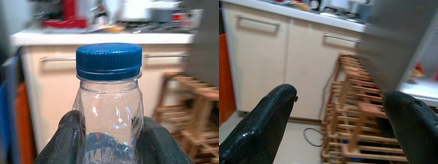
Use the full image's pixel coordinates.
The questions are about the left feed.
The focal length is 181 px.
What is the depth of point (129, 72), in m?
0.071
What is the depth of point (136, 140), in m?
0.087
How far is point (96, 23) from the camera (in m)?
1.046
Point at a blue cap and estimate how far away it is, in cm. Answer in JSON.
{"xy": [108, 60], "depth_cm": 6.7}
